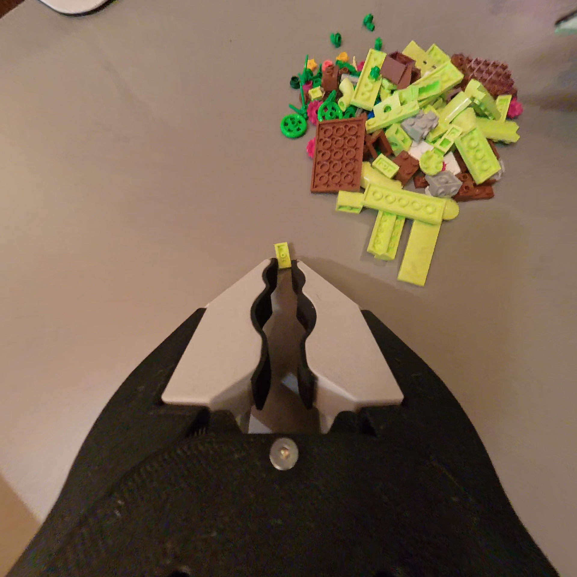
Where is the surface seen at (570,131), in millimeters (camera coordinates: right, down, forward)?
(204, -114, 175)

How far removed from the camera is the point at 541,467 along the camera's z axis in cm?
13.0

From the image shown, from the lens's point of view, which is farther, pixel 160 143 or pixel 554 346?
pixel 160 143

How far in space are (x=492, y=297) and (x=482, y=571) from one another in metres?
0.153

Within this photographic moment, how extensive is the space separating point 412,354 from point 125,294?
0.160m

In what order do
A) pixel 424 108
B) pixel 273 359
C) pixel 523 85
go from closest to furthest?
pixel 273 359, pixel 424 108, pixel 523 85

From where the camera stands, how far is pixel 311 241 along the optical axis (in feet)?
0.519

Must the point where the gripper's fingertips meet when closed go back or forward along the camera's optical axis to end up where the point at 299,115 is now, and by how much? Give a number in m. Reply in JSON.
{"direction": "forward", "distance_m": 0.022}

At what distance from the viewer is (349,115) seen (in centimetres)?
16.8

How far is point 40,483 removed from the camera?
0.128 meters

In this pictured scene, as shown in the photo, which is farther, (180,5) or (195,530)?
(180,5)

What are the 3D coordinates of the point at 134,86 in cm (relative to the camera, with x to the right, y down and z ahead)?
(-11.7, -15.4, 18.5)

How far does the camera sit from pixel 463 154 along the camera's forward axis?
0.503ft

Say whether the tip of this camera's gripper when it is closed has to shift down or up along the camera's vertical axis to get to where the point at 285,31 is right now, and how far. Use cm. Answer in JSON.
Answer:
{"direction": "up", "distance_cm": 19.4}

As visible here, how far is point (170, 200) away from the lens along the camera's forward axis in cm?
16.4

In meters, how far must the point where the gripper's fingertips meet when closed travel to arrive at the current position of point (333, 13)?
0.221

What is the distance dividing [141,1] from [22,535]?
1.232ft

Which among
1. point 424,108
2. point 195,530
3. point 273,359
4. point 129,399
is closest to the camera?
point 195,530

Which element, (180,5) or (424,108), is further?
(180,5)

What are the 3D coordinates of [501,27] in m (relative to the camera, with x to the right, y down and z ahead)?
(0.173, -0.212, 0.197)

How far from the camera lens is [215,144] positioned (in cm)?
17.4

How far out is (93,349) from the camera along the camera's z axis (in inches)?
5.63

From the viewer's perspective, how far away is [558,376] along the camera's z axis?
0.140 m

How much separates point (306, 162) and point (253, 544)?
186 millimetres

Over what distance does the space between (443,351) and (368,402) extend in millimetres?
106

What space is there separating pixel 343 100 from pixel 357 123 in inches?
1.02

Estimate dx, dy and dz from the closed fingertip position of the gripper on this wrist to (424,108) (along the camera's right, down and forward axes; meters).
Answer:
(0.092, -0.107, 0.011)
